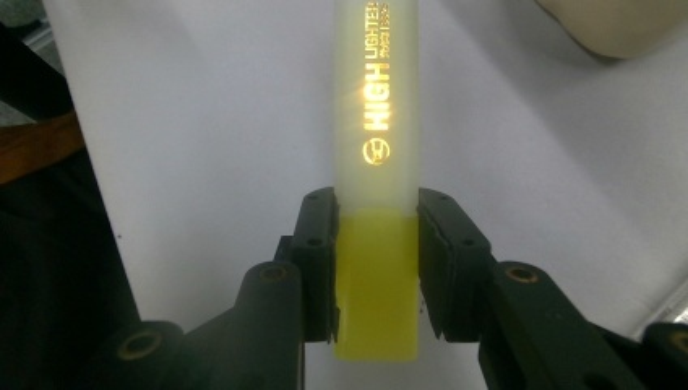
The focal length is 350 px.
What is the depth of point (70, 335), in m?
0.220
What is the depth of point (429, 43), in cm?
15.6
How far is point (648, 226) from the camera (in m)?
0.128
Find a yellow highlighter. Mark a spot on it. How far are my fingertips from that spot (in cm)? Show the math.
Where the fingertips would meet: at (371, 215), depth ≈ 11.2 cm
Yellow highlighter: at (375, 60), depth ≈ 8.4 cm
Ahead = object depth − fingertip depth = 8.4 − 11.2 = -2.8 cm
Right of the fingertips ≈ -0.1 cm
Down from the fingertips ≈ -3.8 cm
Total distance = √(ahead² + right² + down²) = √((-2.8)² + (-0.1)² + (-3.8)²) = 4.7 cm
